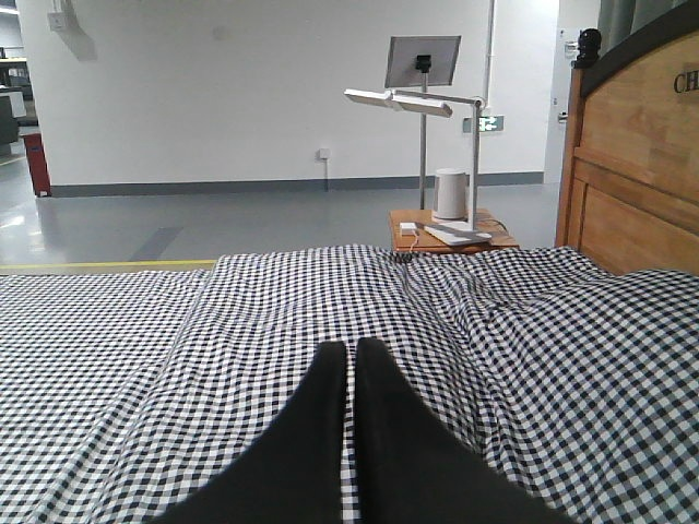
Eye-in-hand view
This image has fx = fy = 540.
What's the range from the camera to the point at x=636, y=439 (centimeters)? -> 66.2 centimeters
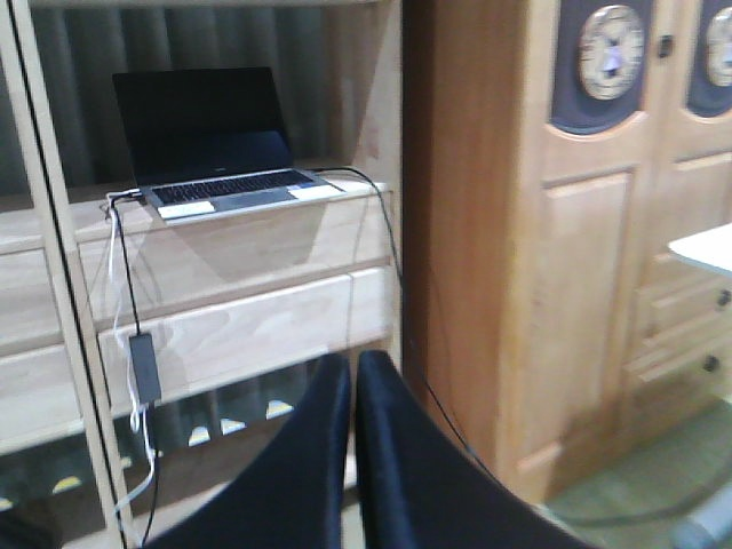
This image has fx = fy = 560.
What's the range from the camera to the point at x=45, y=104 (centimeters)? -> 77.2 centimeters
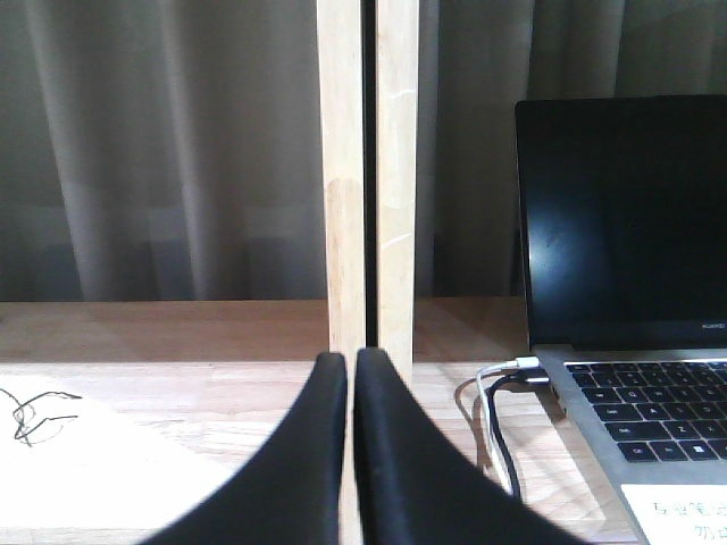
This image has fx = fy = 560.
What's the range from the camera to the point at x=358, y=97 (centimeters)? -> 22.5 centimeters
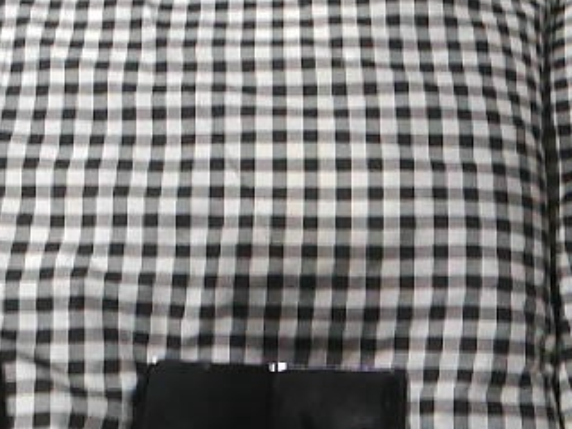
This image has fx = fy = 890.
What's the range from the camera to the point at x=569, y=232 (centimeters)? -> 65.0 centimeters
